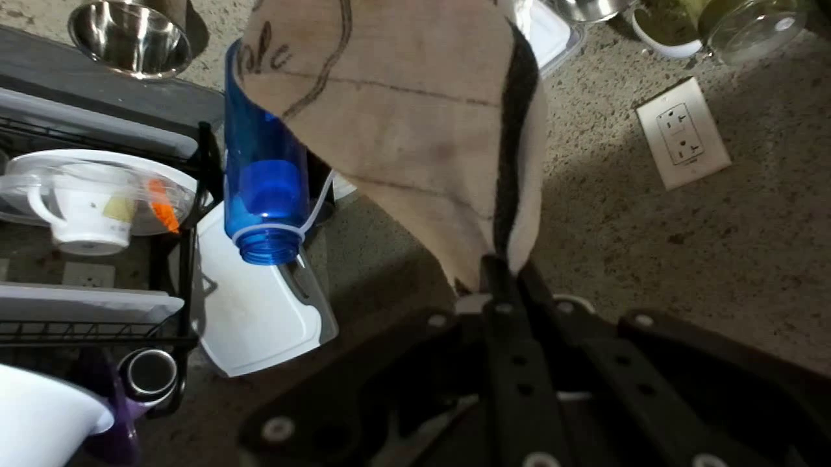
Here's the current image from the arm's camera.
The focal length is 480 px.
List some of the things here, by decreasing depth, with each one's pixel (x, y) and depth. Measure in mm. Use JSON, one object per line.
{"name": "white electrical outlet", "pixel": [84, 275], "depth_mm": 759}
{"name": "clear plastic container", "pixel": [552, 39], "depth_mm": 636}
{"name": "white mug", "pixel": [86, 213], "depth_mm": 604}
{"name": "clear plastic container", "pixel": [37, 189], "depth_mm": 580}
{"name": "white plate", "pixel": [24, 163], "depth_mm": 575}
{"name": "black dish rack", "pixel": [37, 344], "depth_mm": 531}
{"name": "white electrical outlet", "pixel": [685, 144], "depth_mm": 526}
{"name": "blue plastic bottle", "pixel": [266, 185], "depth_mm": 522}
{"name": "white plate", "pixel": [18, 301], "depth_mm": 509}
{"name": "white bowl", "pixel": [44, 419], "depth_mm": 486}
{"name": "stainless steel bowl", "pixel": [137, 39], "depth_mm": 484}
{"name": "glass jar", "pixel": [737, 31], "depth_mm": 441}

